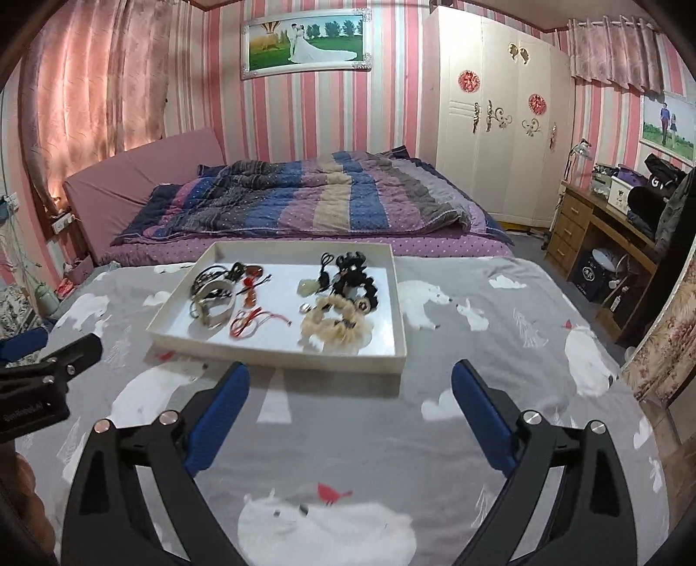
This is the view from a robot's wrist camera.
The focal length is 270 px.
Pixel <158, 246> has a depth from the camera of 109.7 cm.
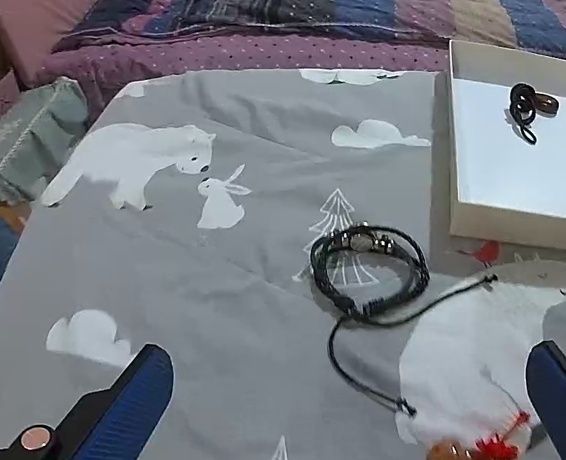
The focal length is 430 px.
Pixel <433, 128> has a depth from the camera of 34.8 cm.
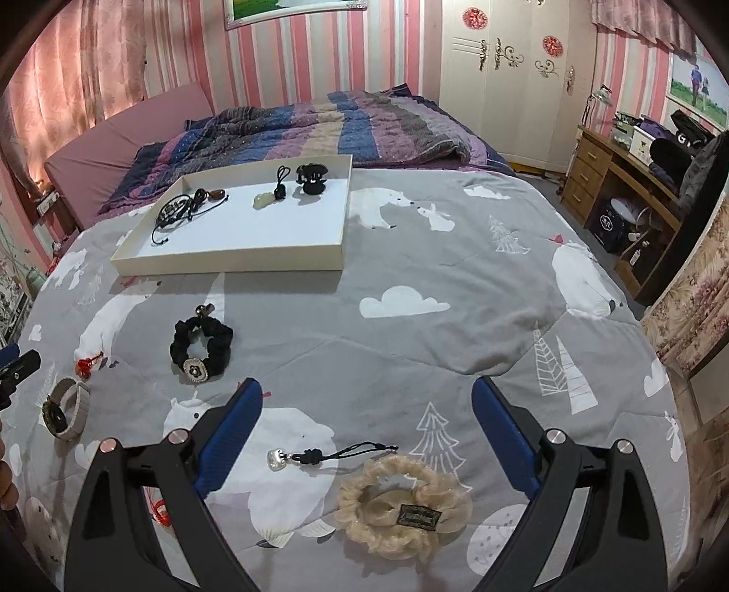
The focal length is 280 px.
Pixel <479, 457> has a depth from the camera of 16.6 cm.
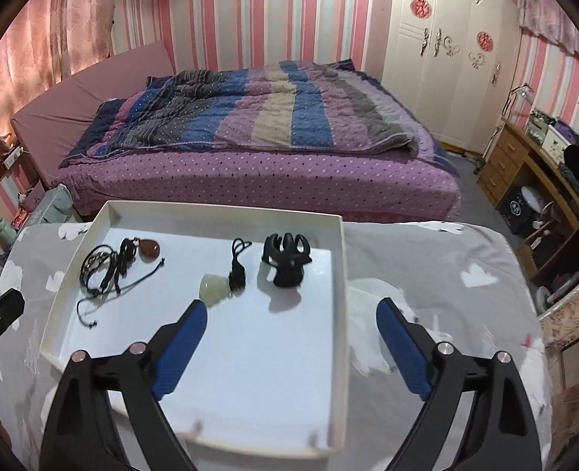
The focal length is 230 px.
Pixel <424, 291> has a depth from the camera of 23.2 cm.
